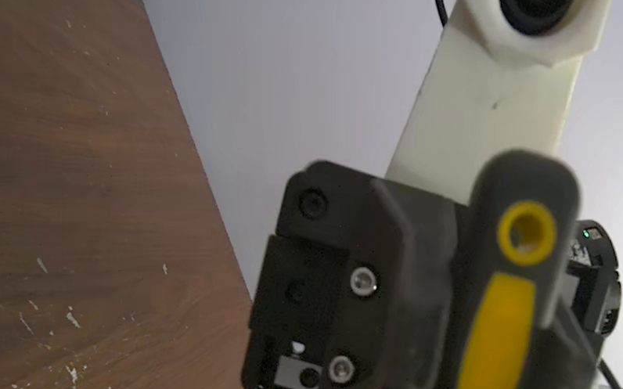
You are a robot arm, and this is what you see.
The spot at 538,311 has a depth from the camera of 8.2 centimeters.
From the look of it, the spot at 327,203 is 14.9 centimeters from the camera.
Measured in 3D, the distance from the spot at 327,203 to the spot at 313,113 is 64.6 centimeters.
Between the spot at 118,102 and the spot at 231,34, the one lying at greater depth is the spot at 231,34.
The distance from the spot at 231,34 to the spot at 276,125 is 12.2 centimeters.
Measured in 3D, the distance from the spot at 538,311 to the spot at 358,106 is 70.9 centimeters.
The image puts the spot at 358,106 at a depth of 77.8 centimeters.
